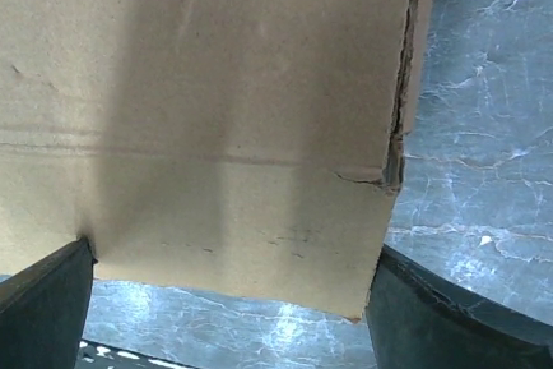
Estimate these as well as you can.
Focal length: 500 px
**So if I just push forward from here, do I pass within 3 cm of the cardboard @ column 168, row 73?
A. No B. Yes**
A.

